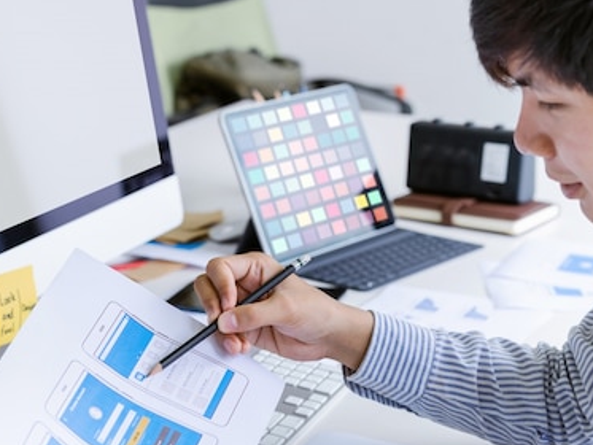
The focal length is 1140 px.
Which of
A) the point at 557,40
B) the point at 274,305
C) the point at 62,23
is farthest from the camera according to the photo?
the point at 62,23

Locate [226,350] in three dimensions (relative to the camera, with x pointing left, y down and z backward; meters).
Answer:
(0.06, 0.11, -1.00)

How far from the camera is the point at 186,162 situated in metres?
1.95

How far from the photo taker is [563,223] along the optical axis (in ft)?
5.48

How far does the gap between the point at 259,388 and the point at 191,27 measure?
8.01 feet

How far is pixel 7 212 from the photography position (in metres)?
1.18

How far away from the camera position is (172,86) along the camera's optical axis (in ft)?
10.7

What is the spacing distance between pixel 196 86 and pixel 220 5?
1.04ft

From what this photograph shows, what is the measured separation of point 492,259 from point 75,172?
0.58m

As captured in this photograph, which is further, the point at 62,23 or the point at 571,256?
the point at 571,256

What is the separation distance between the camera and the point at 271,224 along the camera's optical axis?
1468 mm

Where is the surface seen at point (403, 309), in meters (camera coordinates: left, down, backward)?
(-0.13, 0.10, -1.37)

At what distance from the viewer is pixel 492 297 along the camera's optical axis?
140 cm

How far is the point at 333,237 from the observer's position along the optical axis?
1520 mm

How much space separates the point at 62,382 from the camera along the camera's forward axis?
2.88 feet

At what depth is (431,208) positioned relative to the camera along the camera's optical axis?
5.47 feet

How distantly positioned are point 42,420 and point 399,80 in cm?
311

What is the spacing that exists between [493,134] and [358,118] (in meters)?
0.20

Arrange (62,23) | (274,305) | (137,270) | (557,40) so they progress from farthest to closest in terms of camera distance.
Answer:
(137,270), (62,23), (274,305), (557,40)

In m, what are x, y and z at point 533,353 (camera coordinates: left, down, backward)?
(-0.23, 0.13, -1.11)

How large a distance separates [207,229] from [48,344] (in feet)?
2.46

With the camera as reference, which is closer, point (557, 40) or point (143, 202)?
point (557, 40)

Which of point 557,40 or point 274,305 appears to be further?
point 274,305
